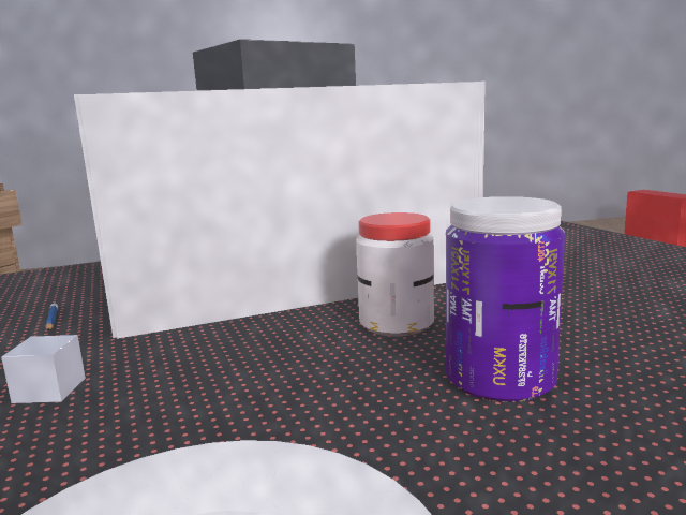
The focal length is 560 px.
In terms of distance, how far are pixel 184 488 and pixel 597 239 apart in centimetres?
76.5

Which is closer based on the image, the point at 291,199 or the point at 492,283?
the point at 492,283

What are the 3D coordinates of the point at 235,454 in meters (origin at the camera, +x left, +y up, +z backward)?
(0.066, -0.121, -0.345)

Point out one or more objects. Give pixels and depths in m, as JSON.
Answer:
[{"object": "jar", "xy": [396, 273], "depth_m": 0.524}, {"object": "box", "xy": [273, 64], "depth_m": 0.639}, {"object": "cube", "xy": [43, 369], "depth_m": 0.442}]

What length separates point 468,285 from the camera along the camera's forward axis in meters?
0.401

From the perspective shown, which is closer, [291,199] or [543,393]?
[543,393]

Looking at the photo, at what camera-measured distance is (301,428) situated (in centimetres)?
39.4

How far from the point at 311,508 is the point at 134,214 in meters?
0.363

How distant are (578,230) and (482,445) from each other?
0.690 m

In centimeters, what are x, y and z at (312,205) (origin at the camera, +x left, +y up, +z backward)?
(3.4, 5.8, -61.9)

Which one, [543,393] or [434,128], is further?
[434,128]

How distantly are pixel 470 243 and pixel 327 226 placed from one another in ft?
0.861

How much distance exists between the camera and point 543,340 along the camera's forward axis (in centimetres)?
40.2

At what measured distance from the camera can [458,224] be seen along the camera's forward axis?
1.328 ft

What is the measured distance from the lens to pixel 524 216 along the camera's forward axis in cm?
37.8

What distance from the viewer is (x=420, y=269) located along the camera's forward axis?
0.530 metres

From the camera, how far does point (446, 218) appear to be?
68.4cm

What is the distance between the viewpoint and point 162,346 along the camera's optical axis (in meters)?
0.551
